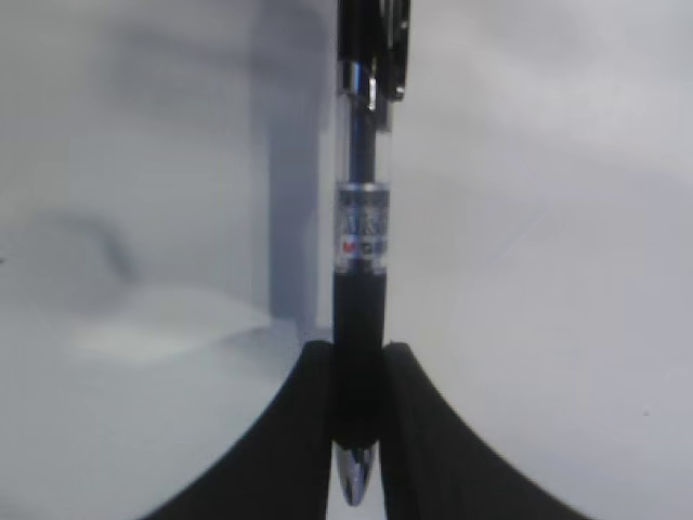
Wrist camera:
How far is it from point [247, 91] over to the pen @ [362, 249], in centimeters? No need to be exact. Say it as you would aloud.
Answer: six centimetres
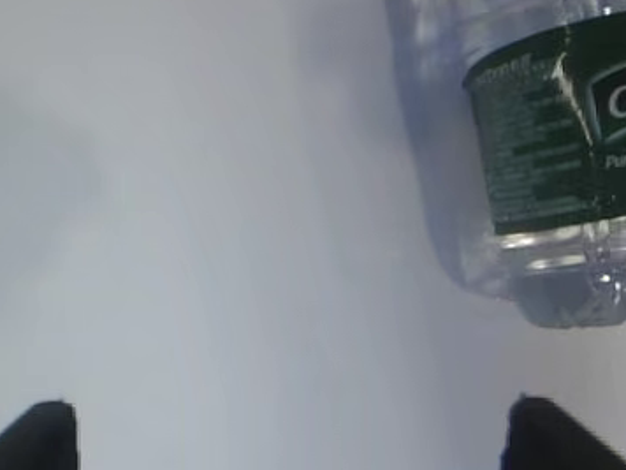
How far is it from point [424, 236] over to point [530, 37], in centimeters? No need to be exact. Say it as you would aloud.
Answer: eight centimetres
